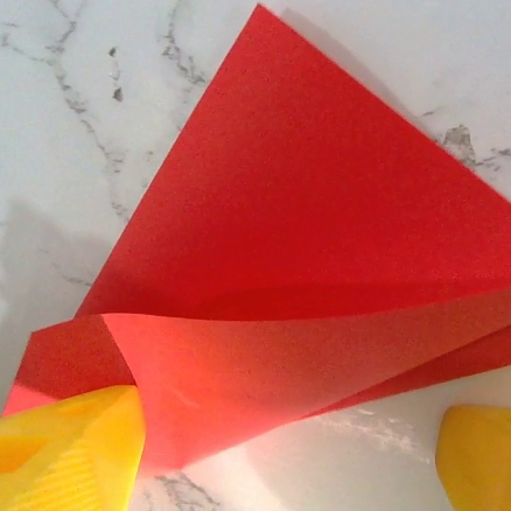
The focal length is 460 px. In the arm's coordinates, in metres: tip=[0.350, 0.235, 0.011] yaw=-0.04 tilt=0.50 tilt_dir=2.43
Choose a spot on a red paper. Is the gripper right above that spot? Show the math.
Red paper: pixel (320, 265)
Where the gripper would land: (301, 412)
Offset right in the picture ≈ 0.003 m
Offset up in the picture ≈ 0.031 m
Picture right, in the arm's axes = (cos(yaw), sin(yaw)) = (cos(-0.04), sin(-0.04)) = (0.999, -0.040)
Picture up, in the arm's axes = (-sin(yaw), cos(yaw)) = (0.040, 0.999)
Move = offset right · picture right + offset up · picture up = 0.003 · (0.999, -0.040) + 0.031 · (0.040, 0.999) = (0.004, 0.031) m
Target = tip + move = (0.350, 0.235) + (0.004, 0.031) = (0.354, 0.266) m
Distance to move = √(0.004² + 0.031²) = 0.031 m
Lined up (within 0.02 m)? 0.031 ≥ 0.02, so no
